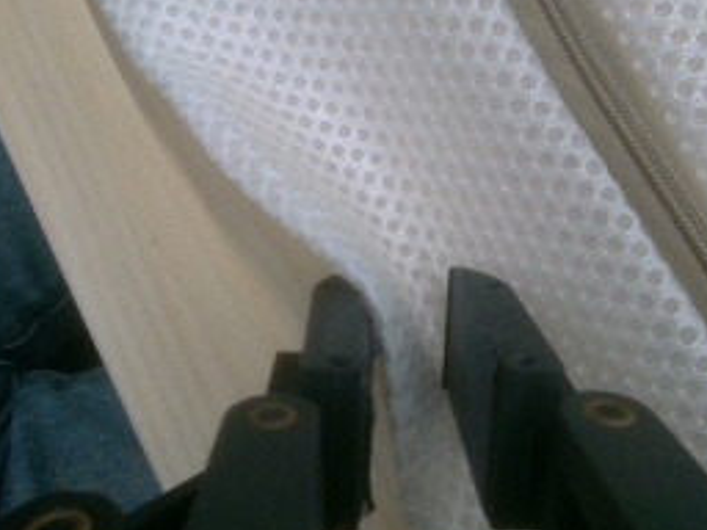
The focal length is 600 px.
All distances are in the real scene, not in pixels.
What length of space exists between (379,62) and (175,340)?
7.0cm

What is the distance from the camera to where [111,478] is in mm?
186

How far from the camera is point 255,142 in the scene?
0.356 ft

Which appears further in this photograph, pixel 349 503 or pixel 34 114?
pixel 34 114

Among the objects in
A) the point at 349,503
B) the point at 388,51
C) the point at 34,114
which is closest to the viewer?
the point at 349,503

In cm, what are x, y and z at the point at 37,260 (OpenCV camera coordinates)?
(-12.0, -0.2, 22.8)

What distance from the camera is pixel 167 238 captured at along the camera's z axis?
130mm

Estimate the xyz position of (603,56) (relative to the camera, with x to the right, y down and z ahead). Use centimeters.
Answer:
(4.1, -3.5, 10.0)

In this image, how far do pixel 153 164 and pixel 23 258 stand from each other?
0.123 metres

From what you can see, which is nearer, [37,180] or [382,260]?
[382,260]

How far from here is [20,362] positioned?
9.37 inches

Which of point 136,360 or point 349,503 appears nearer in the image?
point 349,503

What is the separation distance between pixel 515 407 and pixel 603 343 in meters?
0.033

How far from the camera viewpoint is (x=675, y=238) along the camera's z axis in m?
0.097

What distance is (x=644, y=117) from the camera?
0.100 meters

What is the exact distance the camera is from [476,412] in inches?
3.18

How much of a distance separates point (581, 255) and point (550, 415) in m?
0.034

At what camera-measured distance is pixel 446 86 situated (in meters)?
0.101

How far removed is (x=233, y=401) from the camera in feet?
0.405

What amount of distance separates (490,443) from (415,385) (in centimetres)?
2.6

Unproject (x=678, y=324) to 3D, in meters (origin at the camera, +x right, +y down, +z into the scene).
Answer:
(0.050, 0.009, 0.093)

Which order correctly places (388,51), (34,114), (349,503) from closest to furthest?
(349,503)
(388,51)
(34,114)

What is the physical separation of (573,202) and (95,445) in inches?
6.68
